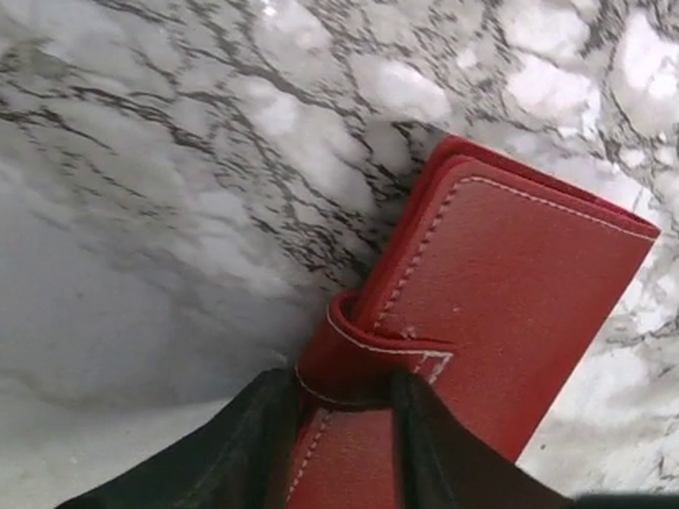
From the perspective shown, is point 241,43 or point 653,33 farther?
point 653,33

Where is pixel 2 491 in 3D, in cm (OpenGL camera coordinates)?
(-7.1, -5.0, -13.4)

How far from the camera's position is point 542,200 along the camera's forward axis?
0.14m

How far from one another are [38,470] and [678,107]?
0.607 feet

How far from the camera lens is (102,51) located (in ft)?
0.35

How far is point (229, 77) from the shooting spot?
11.9cm

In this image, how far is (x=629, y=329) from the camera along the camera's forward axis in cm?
21.4

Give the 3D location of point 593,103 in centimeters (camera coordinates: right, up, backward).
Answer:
(6.4, 3.8, -16.1)

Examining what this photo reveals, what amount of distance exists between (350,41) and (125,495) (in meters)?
0.09

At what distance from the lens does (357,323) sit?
13.7 cm

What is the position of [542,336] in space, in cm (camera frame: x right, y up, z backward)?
(5.0, -2.0, -15.6)

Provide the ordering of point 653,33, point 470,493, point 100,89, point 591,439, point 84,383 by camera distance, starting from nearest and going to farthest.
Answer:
point 470,493 → point 100,89 → point 84,383 → point 653,33 → point 591,439

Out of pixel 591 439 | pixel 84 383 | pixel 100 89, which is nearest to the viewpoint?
pixel 100 89

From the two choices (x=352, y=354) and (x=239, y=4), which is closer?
(x=239, y=4)

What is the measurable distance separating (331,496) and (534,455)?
0.10 m

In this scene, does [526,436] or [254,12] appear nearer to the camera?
[254,12]

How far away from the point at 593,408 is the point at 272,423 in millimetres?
157

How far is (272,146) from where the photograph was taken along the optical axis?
0.420 ft

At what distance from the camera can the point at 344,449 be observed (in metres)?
0.15

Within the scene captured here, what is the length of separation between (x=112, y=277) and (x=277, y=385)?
3.8cm

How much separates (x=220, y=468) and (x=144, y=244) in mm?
54

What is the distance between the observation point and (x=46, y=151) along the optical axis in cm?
11.0

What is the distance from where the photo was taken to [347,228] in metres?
0.14
